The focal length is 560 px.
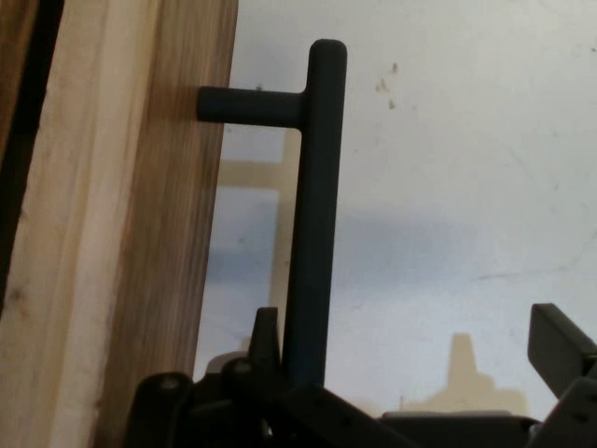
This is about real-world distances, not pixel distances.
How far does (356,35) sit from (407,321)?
5.76 inches

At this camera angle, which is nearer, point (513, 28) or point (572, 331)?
point (572, 331)

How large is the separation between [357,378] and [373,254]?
0.056 m

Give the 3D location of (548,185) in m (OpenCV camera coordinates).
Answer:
(0.117, -0.018, 0.267)

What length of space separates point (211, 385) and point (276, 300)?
0.128 metres

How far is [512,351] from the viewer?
0.816 feet

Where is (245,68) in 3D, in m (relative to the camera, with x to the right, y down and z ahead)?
(-0.027, -0.079, 0.289)

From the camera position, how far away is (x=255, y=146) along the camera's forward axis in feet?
0.914

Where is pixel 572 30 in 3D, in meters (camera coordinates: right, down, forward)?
(0.137, -0.097, 0.286)

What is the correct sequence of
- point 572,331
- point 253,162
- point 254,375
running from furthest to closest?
point 253,162 → point 572,331 → point 254,375

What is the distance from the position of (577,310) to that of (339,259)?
0.107 metres

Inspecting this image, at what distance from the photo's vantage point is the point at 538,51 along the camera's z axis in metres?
0.284

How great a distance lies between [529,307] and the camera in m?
0.253

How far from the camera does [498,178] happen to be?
10.57 inches

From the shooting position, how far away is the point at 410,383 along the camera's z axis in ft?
0.812

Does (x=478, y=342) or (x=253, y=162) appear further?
(x=253, y=162)

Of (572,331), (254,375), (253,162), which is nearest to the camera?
(254,375)

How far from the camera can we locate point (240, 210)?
271mm

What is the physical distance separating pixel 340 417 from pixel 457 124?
0.205m

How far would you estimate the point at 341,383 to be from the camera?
0.249 meters

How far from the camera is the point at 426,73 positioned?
0.931ft

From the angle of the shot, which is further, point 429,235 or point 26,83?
point 429,235

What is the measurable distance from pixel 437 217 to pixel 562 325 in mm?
117
